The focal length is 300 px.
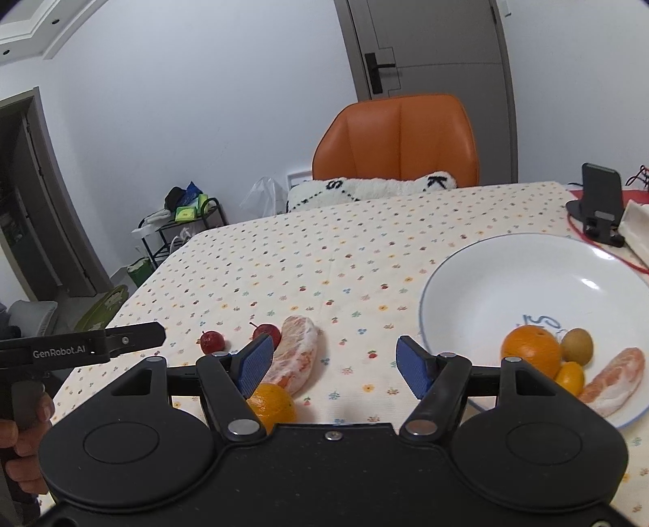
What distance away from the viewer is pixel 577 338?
0.15 m

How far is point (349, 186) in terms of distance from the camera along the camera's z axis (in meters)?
0.75

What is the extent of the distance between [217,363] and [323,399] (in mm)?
133

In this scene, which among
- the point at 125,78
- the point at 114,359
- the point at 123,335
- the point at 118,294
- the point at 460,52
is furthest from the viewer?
the point at 118,294

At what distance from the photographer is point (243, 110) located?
1521mm

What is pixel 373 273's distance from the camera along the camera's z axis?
0.32 m

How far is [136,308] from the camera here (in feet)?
1.21

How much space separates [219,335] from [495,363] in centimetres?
23.3

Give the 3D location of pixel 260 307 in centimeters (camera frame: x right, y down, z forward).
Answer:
(-7.8, 4.2, 31.1)

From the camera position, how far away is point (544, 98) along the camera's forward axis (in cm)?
95.4

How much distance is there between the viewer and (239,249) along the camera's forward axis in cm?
45.0

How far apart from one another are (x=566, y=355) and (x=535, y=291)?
0.279 feet

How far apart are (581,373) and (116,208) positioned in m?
2.70

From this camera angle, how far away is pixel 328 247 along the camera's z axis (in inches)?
15.33

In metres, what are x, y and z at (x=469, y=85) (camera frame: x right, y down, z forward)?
(0.722, -0.973, 1.289)

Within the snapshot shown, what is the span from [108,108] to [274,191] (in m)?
1.52

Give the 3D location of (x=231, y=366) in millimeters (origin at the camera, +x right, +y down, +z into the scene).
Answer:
(-35, 34, 95)

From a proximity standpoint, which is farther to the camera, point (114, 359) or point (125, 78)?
point (125, 78)

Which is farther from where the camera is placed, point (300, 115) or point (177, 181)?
point (177, 181)

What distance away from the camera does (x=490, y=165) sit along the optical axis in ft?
4.96

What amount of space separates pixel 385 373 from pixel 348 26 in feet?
5.44

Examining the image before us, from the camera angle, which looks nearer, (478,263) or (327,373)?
(327,373)

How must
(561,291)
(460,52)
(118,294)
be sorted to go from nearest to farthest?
(561,291), (460,52), (118,294)
